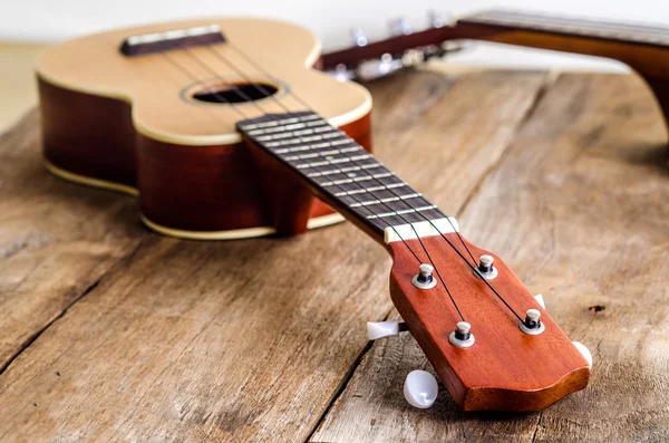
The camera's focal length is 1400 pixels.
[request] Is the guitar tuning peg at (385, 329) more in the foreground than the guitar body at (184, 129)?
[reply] Yes
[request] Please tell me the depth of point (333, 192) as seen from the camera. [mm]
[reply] 718 mm.
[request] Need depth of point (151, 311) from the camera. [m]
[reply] About 0.724 m.
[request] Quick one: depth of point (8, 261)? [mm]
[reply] Roughly 779 mm.
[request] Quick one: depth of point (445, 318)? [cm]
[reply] Estimated at 63.2 cm.
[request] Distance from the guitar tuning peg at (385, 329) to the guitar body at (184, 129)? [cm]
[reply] roughly 20.5 cm
